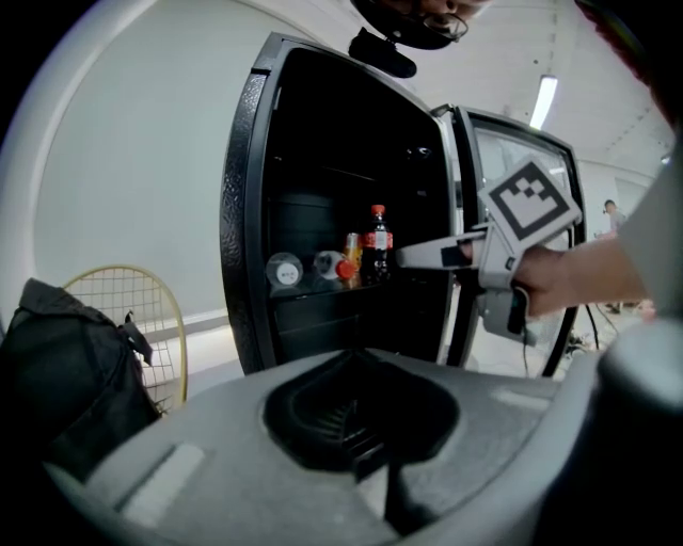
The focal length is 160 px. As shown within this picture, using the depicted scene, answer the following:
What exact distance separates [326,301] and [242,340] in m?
0.317

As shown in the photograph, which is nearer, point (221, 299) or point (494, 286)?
point (494, 286)

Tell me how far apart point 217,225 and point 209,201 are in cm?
10.9

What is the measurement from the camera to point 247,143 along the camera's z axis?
0.348 feet

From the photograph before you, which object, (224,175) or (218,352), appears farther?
(218,352)

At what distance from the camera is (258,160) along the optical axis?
12.2cm

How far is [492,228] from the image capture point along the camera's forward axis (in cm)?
10.4

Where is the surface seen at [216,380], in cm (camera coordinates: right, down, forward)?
(-42.7, 34.9, 37.3)

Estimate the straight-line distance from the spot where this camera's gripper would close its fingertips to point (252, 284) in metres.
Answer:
0.106

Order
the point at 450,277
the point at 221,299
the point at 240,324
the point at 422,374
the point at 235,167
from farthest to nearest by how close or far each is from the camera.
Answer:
1. the point at 221,299
2. the point at 450,277
3. the point at 240,324
4. the point at 235,167
5. the point at 422,374

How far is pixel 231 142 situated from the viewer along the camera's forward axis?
9.9 cm

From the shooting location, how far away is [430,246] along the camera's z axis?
0.159 metres

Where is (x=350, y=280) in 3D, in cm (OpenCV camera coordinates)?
(0.3, 1.6, 29.0)

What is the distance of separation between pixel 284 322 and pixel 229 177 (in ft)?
1.178

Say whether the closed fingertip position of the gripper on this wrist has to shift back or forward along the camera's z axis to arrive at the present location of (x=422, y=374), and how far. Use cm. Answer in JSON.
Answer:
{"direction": "back", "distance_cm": 5.0}

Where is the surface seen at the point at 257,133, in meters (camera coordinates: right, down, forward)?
(-0.083, -0.126, 0.108)

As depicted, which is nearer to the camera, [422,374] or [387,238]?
[422,374]

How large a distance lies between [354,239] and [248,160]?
0.988 ft

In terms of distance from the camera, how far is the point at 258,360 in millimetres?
147

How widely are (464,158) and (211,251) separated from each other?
86.2cm

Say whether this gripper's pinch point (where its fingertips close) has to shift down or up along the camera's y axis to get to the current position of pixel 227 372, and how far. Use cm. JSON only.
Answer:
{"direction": "down", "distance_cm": 28.7}

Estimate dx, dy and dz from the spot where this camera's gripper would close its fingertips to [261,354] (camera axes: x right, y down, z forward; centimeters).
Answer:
(-10.0, 3.4, 3.7)

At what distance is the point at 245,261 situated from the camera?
0.125m

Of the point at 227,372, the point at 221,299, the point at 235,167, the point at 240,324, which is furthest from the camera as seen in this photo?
the point at 221,299

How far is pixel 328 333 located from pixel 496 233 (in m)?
0.467

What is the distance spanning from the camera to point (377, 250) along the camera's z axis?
323 mm

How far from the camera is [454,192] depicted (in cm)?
27.9
